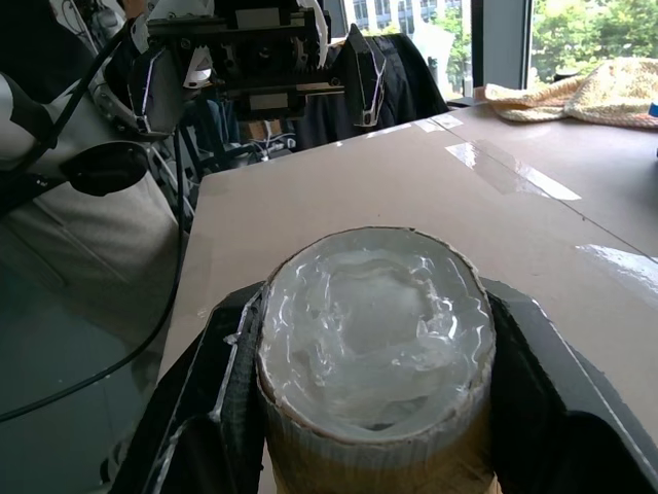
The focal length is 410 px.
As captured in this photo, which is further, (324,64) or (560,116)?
(560,116)

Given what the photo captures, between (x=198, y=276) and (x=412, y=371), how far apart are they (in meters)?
0.379

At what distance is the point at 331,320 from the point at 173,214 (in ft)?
2.050

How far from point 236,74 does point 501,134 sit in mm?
466

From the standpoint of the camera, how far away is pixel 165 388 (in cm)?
6.1

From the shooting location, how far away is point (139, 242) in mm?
553

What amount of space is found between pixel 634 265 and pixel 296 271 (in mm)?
329

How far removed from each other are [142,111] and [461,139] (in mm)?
511

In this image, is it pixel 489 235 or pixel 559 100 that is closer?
pixel 489 235

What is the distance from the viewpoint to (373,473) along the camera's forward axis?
59 millimetres

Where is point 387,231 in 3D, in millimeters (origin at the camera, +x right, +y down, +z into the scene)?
(14, -4, 92)

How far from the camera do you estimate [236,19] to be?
0.618 feet

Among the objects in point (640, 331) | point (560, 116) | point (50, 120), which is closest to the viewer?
point (640, 331)

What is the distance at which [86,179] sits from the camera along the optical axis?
0.357m

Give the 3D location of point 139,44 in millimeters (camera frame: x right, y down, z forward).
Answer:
(-128, -141, 280)

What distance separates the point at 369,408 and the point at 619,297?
30.0 cm

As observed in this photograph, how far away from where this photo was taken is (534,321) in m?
0.068

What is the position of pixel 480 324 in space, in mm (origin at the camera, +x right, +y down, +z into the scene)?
(27, 13, 69)

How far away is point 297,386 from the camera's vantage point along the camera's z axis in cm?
6.6

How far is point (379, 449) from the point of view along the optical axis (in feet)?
0.187

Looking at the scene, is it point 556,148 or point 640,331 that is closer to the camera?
point 640,331

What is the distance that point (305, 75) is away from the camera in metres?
0.213

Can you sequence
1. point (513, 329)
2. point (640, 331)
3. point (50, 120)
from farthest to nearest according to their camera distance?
point (50, 120)
point (640, 331)
point (513, 329)
